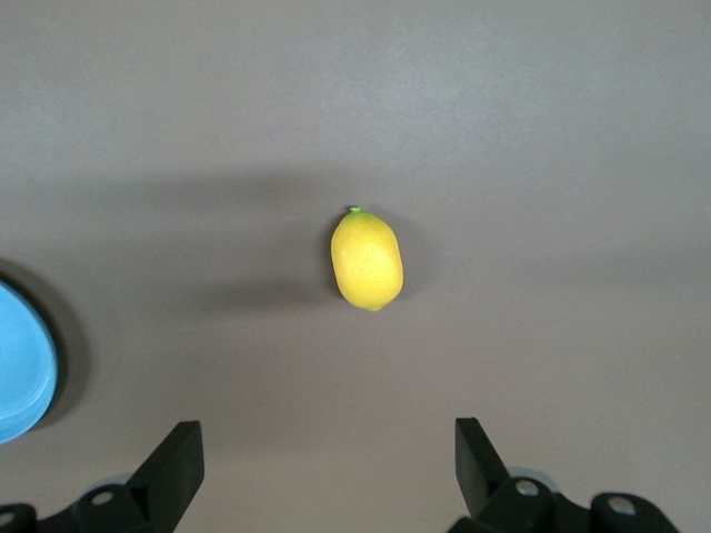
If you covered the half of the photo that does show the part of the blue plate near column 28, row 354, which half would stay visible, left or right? Right.
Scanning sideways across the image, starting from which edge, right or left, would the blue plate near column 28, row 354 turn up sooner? Left.
